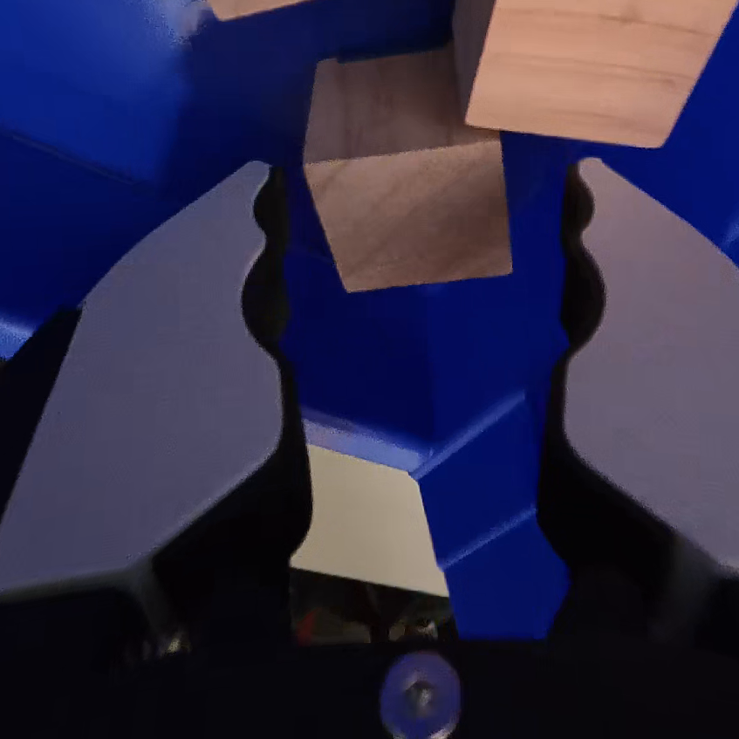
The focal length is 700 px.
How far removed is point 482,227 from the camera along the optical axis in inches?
5.56

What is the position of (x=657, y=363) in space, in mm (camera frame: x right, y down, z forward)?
(35, -2, 83)

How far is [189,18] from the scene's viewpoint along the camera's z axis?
145 millimetres

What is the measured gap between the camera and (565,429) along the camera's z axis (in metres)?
0.077

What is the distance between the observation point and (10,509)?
76 mm

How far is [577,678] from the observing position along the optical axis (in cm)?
5.7

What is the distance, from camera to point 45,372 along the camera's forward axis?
8.9cm

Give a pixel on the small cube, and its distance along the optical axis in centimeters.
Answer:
[410,186], 13.3 centimeters

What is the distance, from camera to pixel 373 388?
0.199m

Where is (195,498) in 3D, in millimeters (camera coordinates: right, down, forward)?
(-16, 11, 74)

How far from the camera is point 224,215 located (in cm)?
11.1
